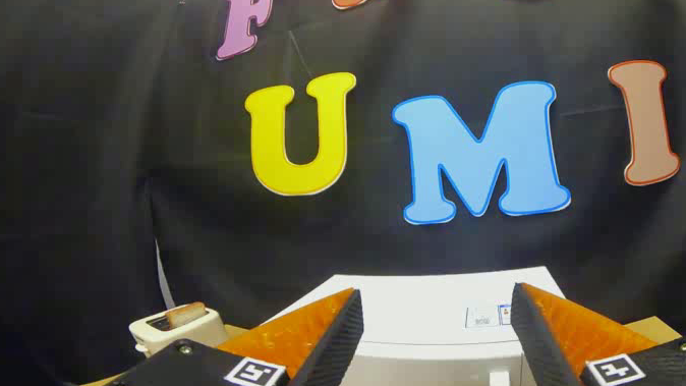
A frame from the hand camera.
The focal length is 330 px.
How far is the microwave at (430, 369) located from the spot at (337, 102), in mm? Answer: 618 millimeters.
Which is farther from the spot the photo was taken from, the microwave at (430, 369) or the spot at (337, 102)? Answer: The spot at (337, 102).
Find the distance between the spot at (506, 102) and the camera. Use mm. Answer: 560 millimeters.
